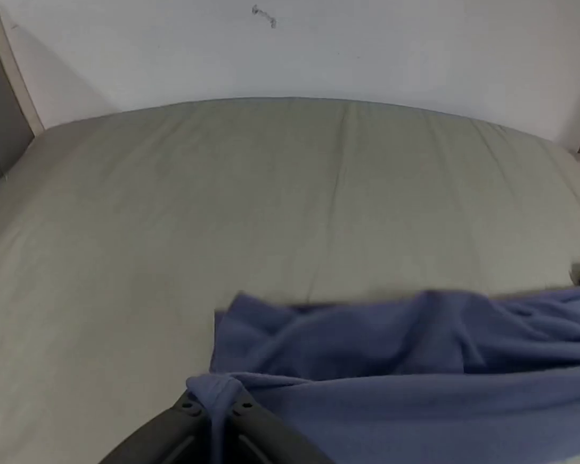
the spot at x=13, y=341 depth (from camera): 18 centimetres
the spot at x=212, y=53/the spot at x=39, y=191 closer to camera: The spot at x=39, y=191
farther from camera (the spot at x=195, y=239 vs the spot at x=222, y=157): The spot at x=222, y=157
